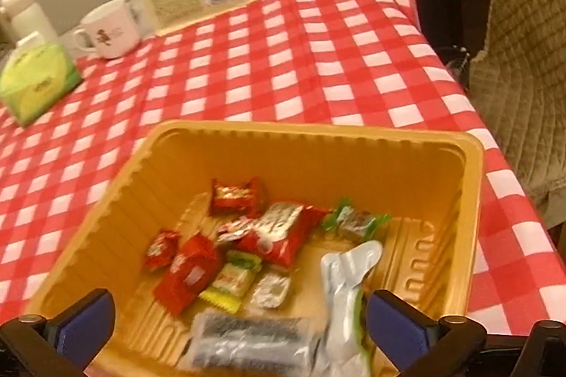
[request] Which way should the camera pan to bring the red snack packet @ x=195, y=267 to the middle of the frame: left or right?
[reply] left
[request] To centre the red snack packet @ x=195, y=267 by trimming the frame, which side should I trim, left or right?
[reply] right
